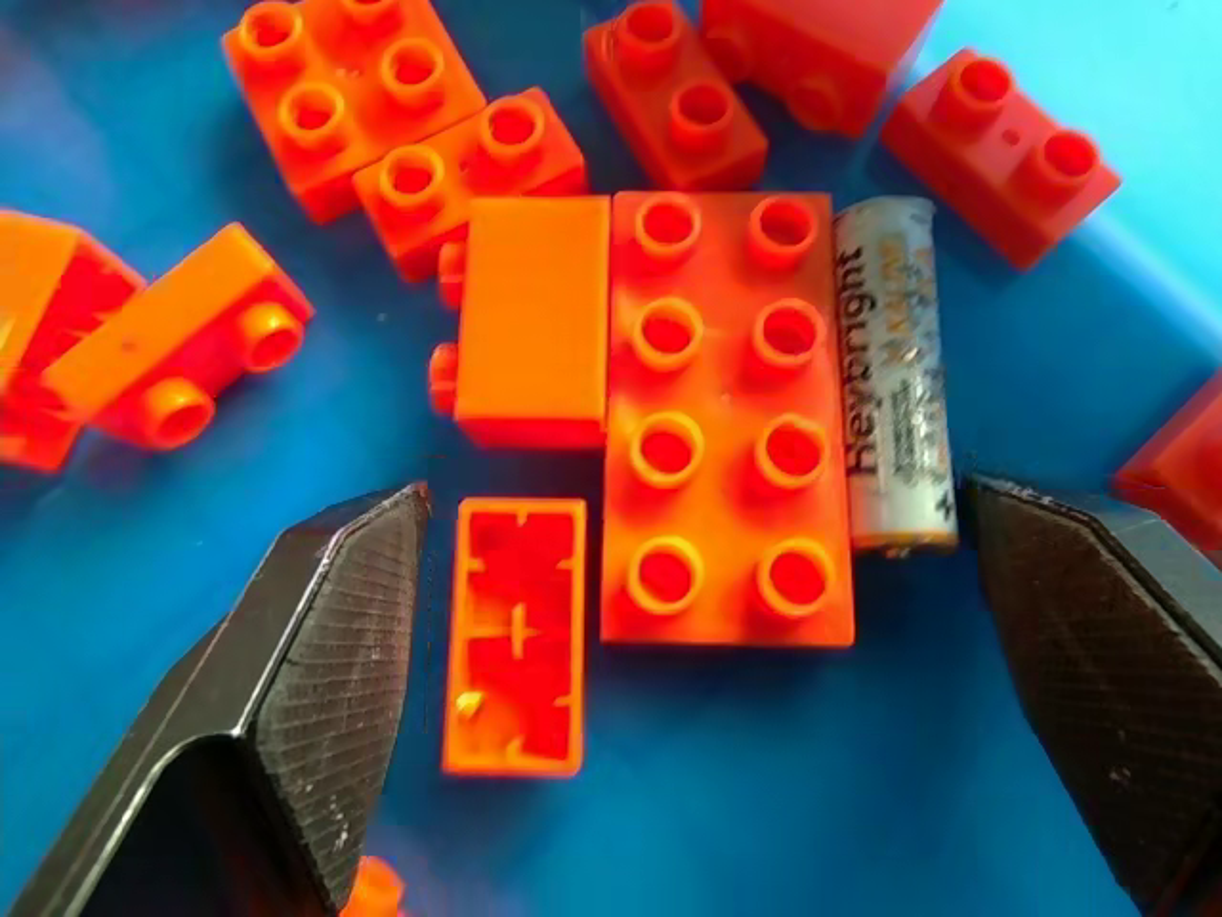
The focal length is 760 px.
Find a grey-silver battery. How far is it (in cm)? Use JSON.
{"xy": [898, 440], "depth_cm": 9.3}
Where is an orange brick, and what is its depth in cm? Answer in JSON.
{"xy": [728, 501], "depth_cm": 9.1}
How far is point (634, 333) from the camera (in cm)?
9.5
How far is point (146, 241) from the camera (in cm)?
11.5
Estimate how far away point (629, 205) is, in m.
0.102
